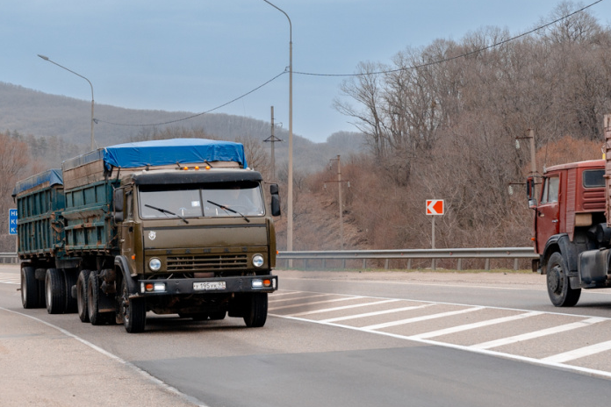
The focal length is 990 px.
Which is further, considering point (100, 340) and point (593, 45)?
point (593, 45)

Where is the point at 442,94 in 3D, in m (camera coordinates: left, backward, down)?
(-10.60, -76.84, -8.48)

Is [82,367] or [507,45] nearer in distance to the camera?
[82,367]

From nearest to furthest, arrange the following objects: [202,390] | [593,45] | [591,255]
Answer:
[202,390]
[591,255]
[593,45]

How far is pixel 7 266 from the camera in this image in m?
64.4

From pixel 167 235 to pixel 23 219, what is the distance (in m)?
11.0

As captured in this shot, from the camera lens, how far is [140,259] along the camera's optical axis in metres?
15.0

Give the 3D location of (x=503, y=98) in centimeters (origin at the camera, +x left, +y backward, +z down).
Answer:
(-1356, -6778, -718)

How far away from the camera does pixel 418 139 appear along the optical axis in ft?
261

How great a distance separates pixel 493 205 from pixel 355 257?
1991cm

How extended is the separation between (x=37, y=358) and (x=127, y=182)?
3915 millimetres

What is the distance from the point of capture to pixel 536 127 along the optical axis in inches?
2538

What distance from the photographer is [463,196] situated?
60527 millimetres

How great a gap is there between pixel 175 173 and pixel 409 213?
1915 inches

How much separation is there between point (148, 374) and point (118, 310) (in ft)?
20.5

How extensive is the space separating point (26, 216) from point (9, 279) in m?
20.2

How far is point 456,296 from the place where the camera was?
21800 millimetres

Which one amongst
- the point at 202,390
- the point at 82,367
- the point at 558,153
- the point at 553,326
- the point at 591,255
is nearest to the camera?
the point at 202,390

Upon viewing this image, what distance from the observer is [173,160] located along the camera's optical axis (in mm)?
17144

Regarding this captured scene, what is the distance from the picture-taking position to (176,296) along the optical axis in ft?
51.0

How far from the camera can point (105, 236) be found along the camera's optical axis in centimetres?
1686

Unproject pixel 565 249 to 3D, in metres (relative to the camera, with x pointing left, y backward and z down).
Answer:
(-4.71, -17.94, 0.83)
